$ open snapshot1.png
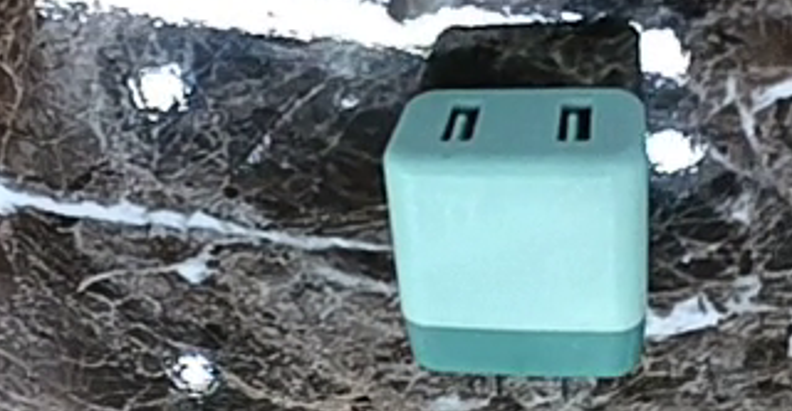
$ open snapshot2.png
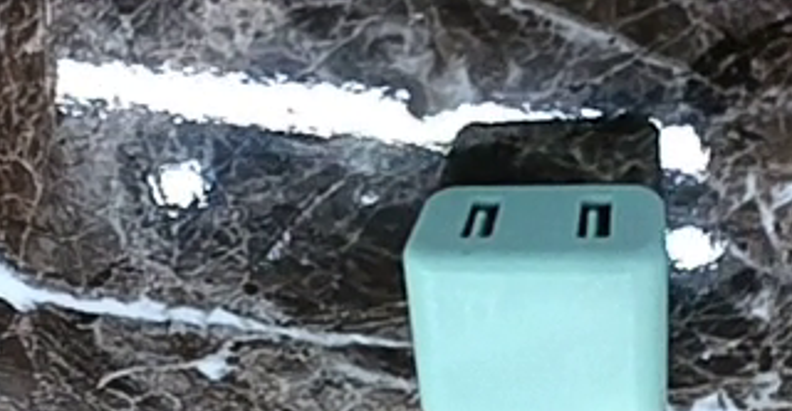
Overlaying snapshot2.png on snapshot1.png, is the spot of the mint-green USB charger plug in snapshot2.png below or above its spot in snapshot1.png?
below
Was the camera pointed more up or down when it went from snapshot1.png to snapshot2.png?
up
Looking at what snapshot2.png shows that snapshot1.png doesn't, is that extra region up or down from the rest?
up
